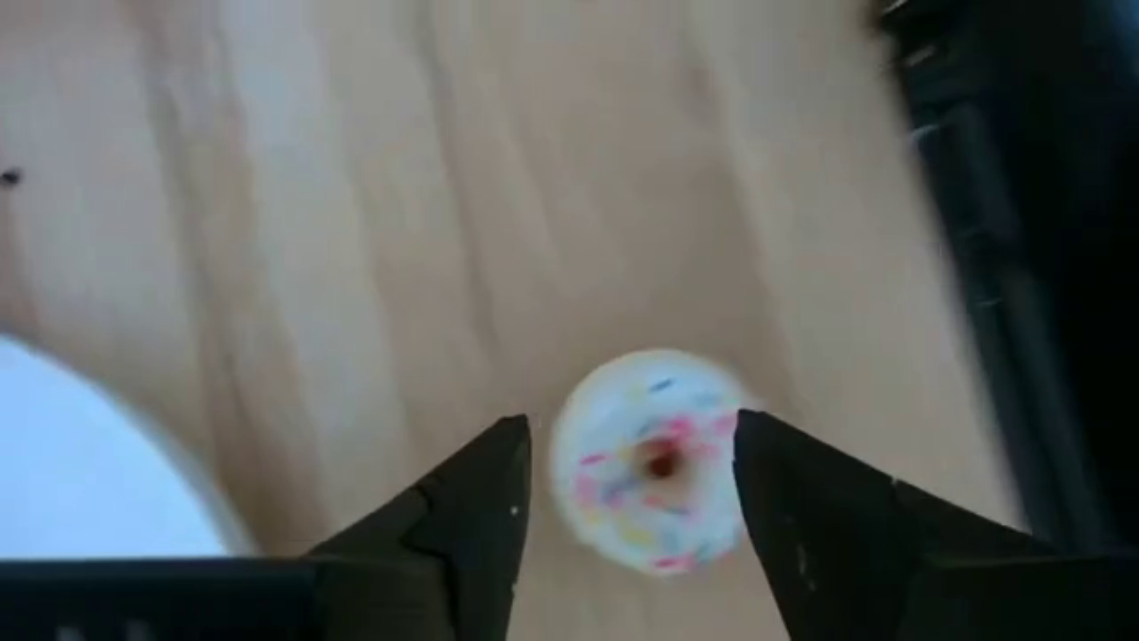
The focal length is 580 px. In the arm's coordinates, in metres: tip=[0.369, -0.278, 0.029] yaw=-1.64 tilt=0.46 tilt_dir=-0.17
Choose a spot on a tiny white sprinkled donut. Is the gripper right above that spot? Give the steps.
Tiny white sprinkled donut: pixel (646, 499)
Spot straight below the gripper: (615, 421)
Error right in the image ≈ 0.007 m
Error up in the image ≈ -0.018 m
Image right, in the arm's axes = (cos(yaw), sin(yaw)) = (cos(-1.64), sin(-1.64)) = (-0.069, -0.998)
Image up, in the arm's axes = (-sin(yaw), cos(yaw)) = (0.998, -0.069)
Move = error right · image right + error up · image up = 0.007 · (-0.069, -0.998) + (-0.018) · (0.998, -0.069) = (-0.018, -0.006) m
New position = tip + move = (0.369, -0.278) + (-0.018, -0.006) = (0.351, -0.284) m
Distance to move = √((-0.018)² + (-0.006)²) = 0.019 m
Lined up (within 0.02 m)? 0.019 < 0.02, so yes
